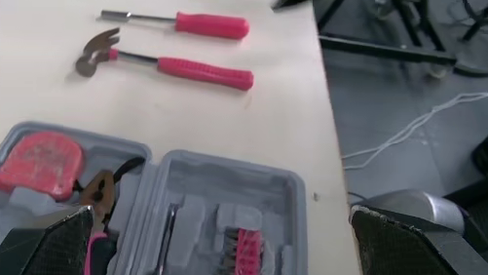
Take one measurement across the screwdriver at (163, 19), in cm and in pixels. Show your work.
Physical size ≈ 17.4 cm
Edges: (101, 13), (249, 29)
Size in pixels = √((249 − 101)² + (29 − 13)²) = 149 px
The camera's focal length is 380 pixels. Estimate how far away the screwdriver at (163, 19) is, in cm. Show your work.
Depth = focal length × physical size ÷ size in pixels = 380 × 17.4 ÷ 149 = 44.4 cm
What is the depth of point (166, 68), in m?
0.401
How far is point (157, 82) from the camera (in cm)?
39.6
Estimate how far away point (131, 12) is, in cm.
46.4
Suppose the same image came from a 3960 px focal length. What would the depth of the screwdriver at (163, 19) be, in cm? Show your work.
Depth = focal length × physical size ÷ size in pixels = 3960 × 17.4 ÷ 149 = 462.4 cm
